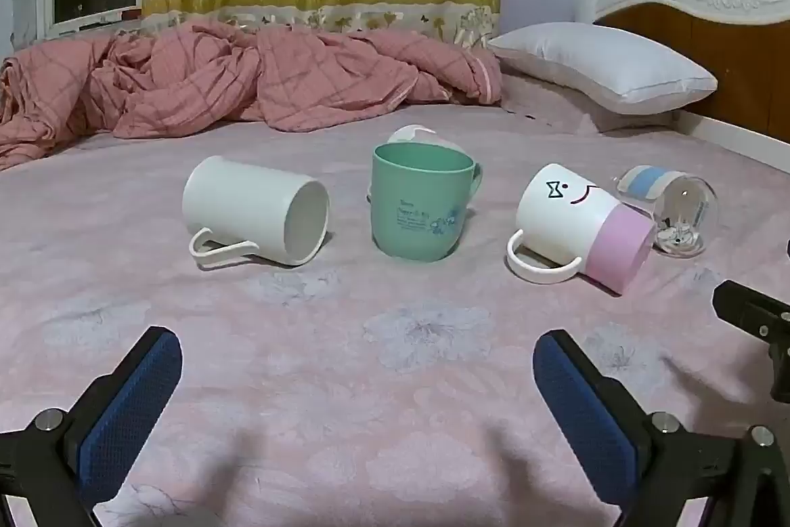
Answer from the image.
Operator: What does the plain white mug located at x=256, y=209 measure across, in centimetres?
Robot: 7.7 centimetres
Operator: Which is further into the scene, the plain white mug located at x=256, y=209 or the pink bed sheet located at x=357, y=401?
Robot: The plain white mug
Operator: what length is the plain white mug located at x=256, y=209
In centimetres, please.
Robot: 13.3 centimetres
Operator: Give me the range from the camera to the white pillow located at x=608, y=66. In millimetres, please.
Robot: 777 millimetres
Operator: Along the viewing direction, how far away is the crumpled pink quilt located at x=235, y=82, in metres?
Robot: 0.970 metres
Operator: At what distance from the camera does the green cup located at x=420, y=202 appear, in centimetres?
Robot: 33.4 centimetres
